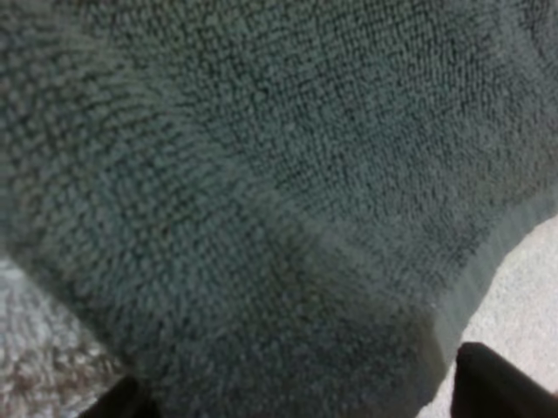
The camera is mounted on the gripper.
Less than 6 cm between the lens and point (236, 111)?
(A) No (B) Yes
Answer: A
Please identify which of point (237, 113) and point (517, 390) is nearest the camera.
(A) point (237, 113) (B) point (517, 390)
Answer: B
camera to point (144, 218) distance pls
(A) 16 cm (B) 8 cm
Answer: B
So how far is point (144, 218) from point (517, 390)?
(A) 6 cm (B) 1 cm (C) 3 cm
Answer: A
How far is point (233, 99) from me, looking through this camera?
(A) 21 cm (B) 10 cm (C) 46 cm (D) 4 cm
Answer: B
